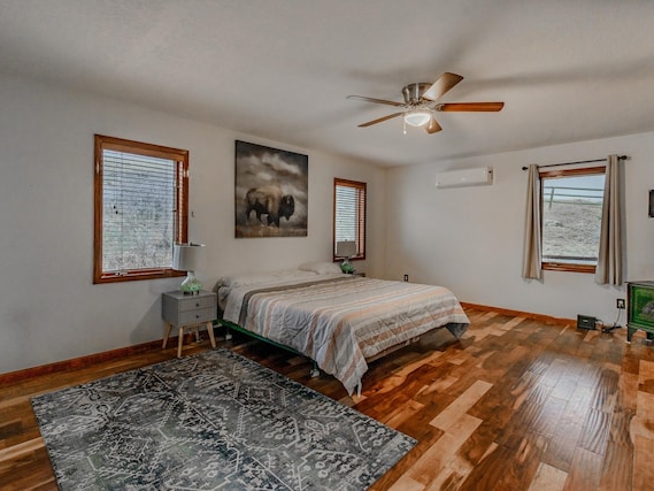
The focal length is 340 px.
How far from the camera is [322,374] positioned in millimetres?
3010

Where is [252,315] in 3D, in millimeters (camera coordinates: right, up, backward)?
(-766, -718, -3439)

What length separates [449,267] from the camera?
5879 millimetres

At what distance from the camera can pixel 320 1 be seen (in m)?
1.86

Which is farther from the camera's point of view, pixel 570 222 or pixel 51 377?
pixel 570 222

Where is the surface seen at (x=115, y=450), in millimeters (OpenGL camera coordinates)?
(-1226, -1185, -1941)

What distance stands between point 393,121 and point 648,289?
3417 millimetres

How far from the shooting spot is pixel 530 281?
5.02 m

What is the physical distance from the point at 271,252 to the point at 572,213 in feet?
14.1

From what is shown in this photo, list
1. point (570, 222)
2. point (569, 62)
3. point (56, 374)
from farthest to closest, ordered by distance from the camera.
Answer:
1. point (570, 222)
2. point (56, 374)
3. point (569, 62)

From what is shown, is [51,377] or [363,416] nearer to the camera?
[363,416]

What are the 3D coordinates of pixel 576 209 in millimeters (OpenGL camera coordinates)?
(3507, 501, -4745)

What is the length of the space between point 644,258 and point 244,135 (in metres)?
5.26

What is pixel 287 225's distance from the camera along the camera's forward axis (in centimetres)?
494

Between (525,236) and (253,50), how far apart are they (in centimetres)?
443

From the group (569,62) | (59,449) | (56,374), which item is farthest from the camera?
(56,374)

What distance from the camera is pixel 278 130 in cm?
422

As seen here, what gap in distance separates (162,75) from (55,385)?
8.84ft

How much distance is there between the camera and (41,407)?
240 centimetres

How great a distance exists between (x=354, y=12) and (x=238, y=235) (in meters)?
3.01

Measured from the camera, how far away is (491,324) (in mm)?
4633

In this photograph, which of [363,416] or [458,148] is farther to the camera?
[458,148]

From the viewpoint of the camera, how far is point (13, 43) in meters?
2.29
